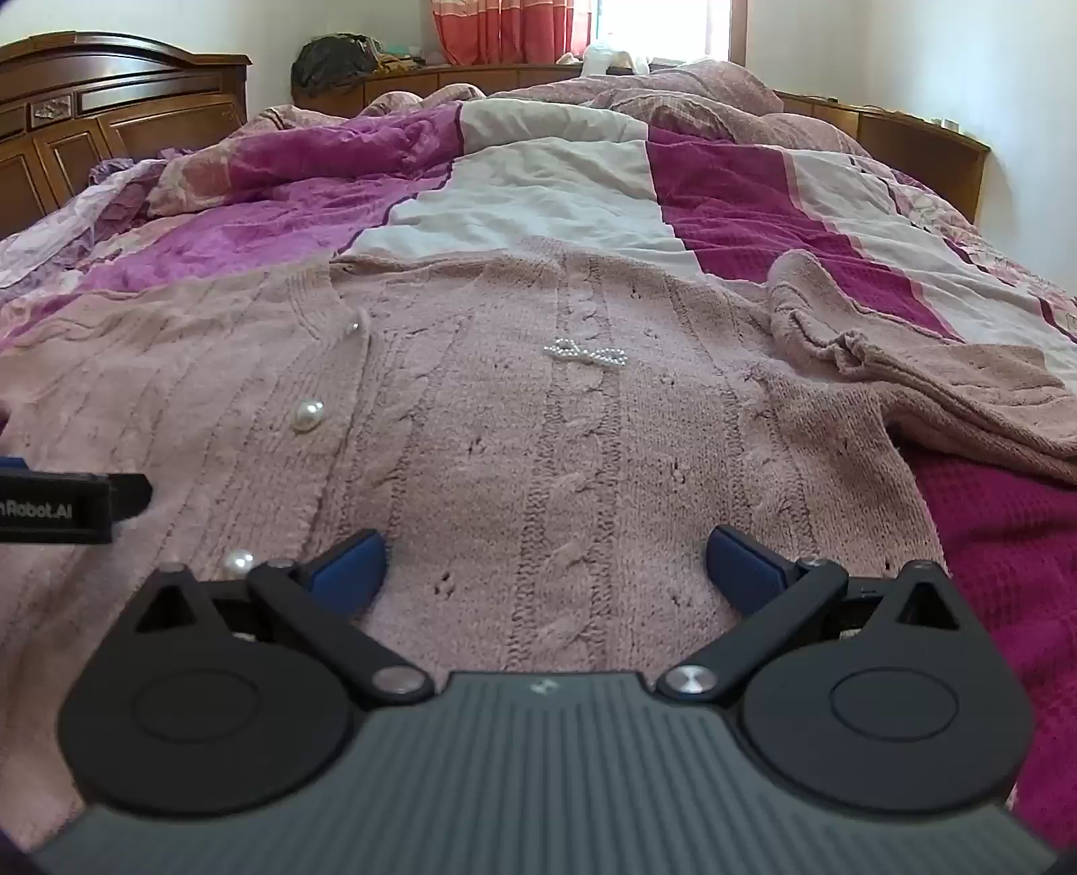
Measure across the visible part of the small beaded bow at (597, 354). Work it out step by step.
Actual size ≈ 3.7 cm
Edge pixels: (544, 346), (627, 360)
Size in the image = √((627 − 544)² + (360 − 346)²) = 84 px
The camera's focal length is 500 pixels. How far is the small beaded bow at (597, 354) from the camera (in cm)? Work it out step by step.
Distance from the camera = focal length × actual size / size in the image = 500 × 3.7 / 84 = 22.0 cm
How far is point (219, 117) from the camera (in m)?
1.35
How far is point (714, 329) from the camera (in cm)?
25.6
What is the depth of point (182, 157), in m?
0.67
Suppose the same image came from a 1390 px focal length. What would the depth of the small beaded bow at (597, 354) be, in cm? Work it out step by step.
Distance from the camera = focal length × actual size / size in the image = 1390 × 3.7 / 84 = 61.2 cm
